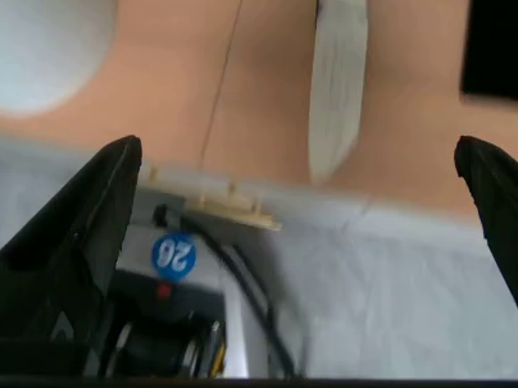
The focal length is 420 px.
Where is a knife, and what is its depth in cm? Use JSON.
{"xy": [339, 68], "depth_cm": 35.8}
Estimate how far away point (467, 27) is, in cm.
36.9
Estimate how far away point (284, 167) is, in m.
0.351
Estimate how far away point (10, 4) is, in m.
0.275
